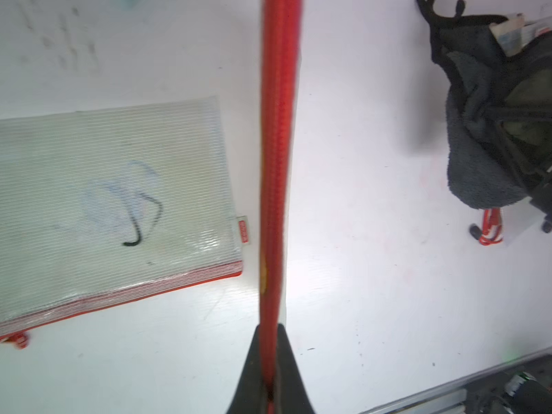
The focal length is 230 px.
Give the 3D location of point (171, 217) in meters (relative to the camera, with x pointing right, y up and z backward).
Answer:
(-0.108, -0.010, -0.237)

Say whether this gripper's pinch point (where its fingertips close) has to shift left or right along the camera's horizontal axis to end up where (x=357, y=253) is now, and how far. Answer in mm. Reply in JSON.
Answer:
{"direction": "right", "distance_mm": 105}

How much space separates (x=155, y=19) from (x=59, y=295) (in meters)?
0.263

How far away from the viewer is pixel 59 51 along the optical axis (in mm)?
197

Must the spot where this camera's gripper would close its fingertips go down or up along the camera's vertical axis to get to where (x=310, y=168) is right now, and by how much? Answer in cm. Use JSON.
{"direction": "up", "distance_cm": 9.1}

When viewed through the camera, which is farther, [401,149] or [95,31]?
[401,149]

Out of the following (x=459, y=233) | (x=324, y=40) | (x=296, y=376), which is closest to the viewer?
(x=296, y=376)

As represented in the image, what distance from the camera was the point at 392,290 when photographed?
32.1 centimetres

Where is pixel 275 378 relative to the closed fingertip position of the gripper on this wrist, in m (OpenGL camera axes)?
(0.001, 0.003, 0.029)

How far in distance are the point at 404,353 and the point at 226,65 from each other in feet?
1.406

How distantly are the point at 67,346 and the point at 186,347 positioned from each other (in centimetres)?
11.7

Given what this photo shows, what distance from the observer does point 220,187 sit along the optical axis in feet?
0.802

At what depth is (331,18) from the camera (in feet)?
0.799

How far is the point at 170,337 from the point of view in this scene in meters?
0.258

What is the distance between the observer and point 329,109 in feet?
0.847

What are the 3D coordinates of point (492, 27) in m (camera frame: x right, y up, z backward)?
(0.183, 0.143, -0.197)

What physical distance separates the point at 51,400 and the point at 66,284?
123mm

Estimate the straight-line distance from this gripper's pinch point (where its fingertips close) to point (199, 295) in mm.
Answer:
187

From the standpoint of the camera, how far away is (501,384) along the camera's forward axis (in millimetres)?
403

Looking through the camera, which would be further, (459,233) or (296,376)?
(459,233)

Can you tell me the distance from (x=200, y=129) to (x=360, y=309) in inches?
11.33

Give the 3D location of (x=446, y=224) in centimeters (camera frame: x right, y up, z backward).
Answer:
(23.7, -2.2, -32.4)

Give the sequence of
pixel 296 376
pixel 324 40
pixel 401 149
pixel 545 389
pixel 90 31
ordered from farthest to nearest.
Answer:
pixel 545 389, pixel 401 149, pixel 324 40, pixel 90 31, pixel 296 376

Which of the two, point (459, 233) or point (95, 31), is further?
point (459, 233)

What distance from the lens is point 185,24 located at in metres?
0.215

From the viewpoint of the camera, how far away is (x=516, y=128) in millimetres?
195

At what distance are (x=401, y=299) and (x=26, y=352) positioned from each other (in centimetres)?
43.6
